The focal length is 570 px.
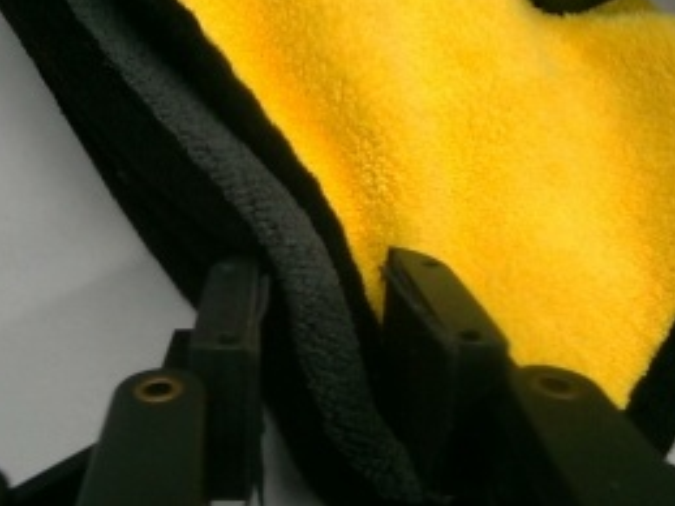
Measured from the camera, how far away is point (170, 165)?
0.320 feet

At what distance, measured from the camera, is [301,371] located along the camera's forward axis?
9.0 cm

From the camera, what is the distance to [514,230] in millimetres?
114

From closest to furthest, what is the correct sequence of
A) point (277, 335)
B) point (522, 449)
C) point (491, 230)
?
1. point (522, 449)
2. point (277, 335)
3. point (491, 230)

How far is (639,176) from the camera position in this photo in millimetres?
127

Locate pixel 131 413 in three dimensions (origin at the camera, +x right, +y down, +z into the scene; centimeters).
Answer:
(-2.2, 1.8, 5.9)

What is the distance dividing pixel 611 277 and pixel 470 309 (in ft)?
0.148

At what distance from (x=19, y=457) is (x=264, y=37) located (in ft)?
0.301

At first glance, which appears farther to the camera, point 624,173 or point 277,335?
point 624,173

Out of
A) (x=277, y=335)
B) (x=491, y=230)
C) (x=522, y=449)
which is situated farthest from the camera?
(x=491, y=230)

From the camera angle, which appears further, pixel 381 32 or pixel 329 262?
pixel 381 32

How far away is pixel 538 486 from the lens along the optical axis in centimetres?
5.9

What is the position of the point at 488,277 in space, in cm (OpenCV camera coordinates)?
(2.7, 0.5, 10.9)

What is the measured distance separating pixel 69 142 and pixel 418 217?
0.255 ft

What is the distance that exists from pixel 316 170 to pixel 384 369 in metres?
0.038

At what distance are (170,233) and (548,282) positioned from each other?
0.071 m

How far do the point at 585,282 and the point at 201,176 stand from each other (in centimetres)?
7.3

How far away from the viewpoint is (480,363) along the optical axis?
0.240 feet

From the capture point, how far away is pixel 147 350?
4.31 inches

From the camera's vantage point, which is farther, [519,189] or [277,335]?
[519,189]

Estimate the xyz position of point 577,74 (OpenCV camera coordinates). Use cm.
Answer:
(5.5, -4.2, 14.1)

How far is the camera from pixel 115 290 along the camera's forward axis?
0.367ft

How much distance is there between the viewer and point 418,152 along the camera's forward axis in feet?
0.363
